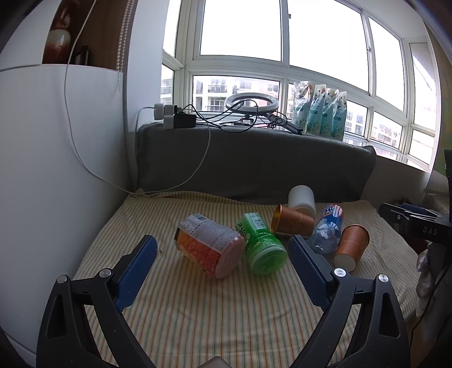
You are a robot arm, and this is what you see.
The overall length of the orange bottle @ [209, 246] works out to 11.6 centimetres.
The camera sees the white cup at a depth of 38.1 centimetres.
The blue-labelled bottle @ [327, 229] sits 28.6 centimetres from the camera.
